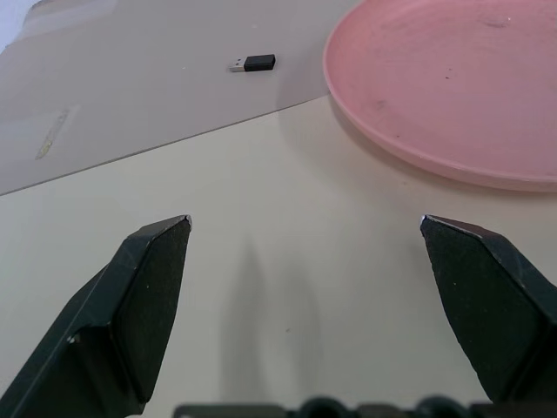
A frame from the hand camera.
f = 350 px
[request] Along the viewing direction, how far away is the surface at [234, 58] (mm)?
[reply] 289 mm
[request] Does the pink plate at [452, 97] appear closer to the camera than the small black USB stick at [253, 63] in this picture?
[reply] yes
[request] distance from camera to the surface at [228, 89] (mm)?
[reply] 263 mm
[request] Estimate, in the real 3D scene, the distance from the small black USB stick at [253, 63] to the surface at [234, 58]. In mm, please.
[reply] 33 mm
[request] If you measured from the camera, how much farther would the surface at [407, 44] be than the surface at [334, 363] (mm)?
[reply] 104 mm
